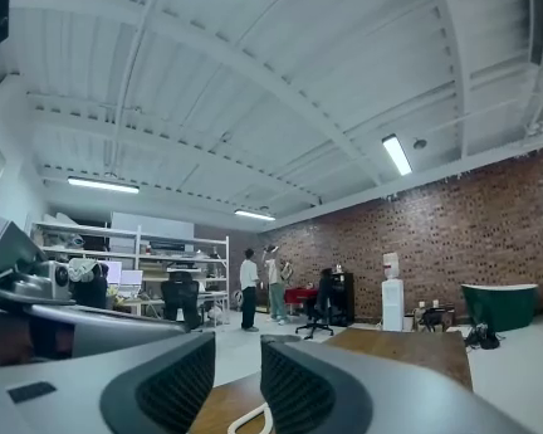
1. How far is pixel (334, 193) from pixel (262, 133) (metres)? Use a full sentence.
The distance separating pixel (334, 193) and pixel (262, 133) is roughly 2.53 m.
2. quick q: pixel (376, 215) under 3 m from the cam?
No.
3. distance from camera to pixel (279, 123) (metres)? Use a full sentence.
Seen from the camera, pixel (279, 123) lies at a depth of 2.33 m.
4. i need the depth for pixel (262, 133)
Give it in metres. Use a full sentence.
Pixel (262, 133) sits 2.47 m from the camera.
5. I want to know how far pixel (334, 193) is from the camera. Give it in metres. Use a full sentence.
The estimated depth of pixel (334, 193) from the camera is 4.38 m.
